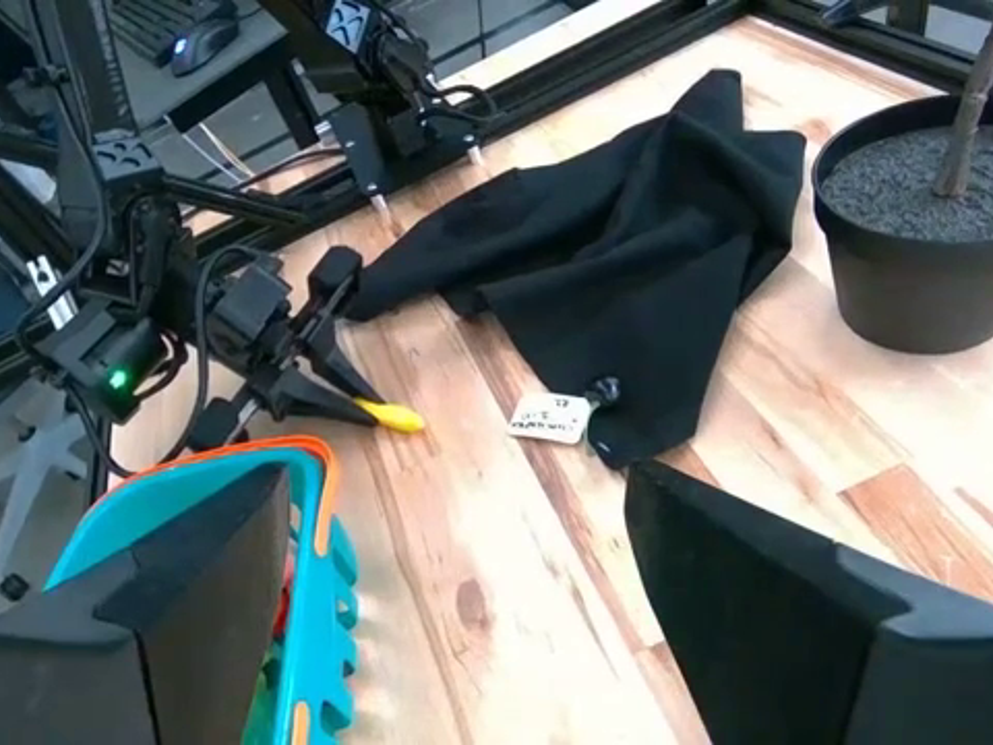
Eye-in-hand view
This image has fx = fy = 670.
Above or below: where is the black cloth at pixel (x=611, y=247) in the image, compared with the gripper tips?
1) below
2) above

2)

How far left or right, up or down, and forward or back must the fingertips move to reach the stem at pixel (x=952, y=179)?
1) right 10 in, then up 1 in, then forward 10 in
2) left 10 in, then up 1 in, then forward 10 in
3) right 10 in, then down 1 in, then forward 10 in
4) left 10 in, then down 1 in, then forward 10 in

1)

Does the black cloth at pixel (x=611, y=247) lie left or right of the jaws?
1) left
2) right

2)

